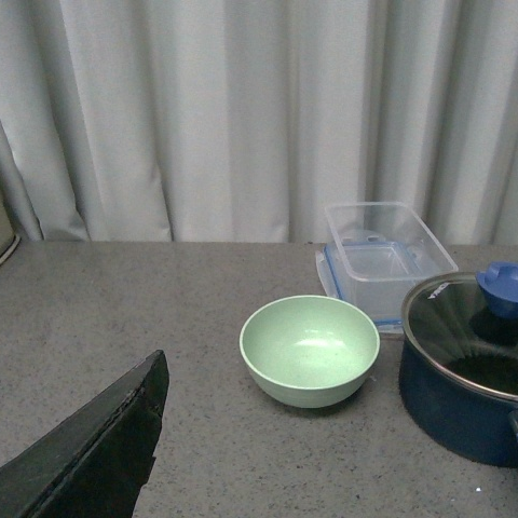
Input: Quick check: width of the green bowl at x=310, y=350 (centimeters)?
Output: 13.5
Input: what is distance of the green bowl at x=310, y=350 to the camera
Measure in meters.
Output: 0.471
